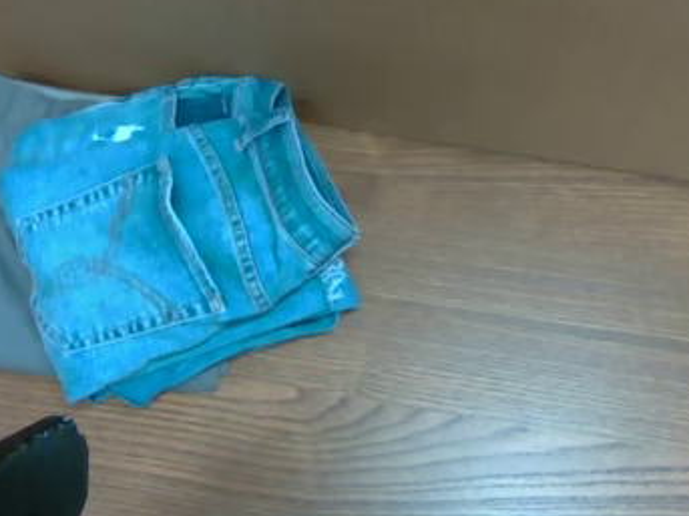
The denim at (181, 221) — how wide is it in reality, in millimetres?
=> 234
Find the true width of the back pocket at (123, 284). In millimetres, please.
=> 121
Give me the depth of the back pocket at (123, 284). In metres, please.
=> 0.480
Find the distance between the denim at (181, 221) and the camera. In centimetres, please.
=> 49.1
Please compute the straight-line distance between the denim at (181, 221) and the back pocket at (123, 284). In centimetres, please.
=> 6.2
